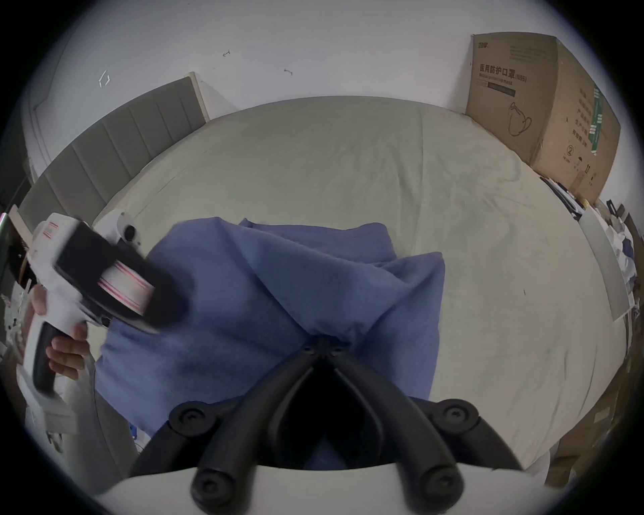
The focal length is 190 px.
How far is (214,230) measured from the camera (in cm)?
14.9

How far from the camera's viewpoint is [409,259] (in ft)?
0.44

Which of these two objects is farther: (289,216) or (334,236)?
(289,216)

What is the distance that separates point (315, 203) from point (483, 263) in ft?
0.60

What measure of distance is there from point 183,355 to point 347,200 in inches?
8.28

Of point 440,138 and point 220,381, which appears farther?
point 440,138

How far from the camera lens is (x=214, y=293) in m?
0.14

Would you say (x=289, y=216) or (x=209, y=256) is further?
(x=289, y=216)

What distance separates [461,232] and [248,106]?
1200mm

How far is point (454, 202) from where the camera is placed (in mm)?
187

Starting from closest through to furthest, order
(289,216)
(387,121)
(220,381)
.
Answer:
(220,381), (289,216), (387,121)

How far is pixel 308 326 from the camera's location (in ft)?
0.39

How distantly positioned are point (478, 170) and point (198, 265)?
0.42 m

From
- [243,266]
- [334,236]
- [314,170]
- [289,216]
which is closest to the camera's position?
[243,266]

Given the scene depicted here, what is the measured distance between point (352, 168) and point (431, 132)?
0.29 m

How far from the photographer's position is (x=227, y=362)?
0.11 metres

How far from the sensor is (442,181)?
213 millimetres

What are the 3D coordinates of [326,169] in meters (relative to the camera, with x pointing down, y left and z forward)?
(-0.119, -0.007, 0.242)

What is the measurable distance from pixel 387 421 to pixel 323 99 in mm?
977

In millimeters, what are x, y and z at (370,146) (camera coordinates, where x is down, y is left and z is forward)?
(-188, -82, 281)

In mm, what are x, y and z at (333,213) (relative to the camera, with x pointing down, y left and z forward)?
(-45, -12, 189)

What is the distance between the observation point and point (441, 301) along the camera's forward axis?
0.393 feet
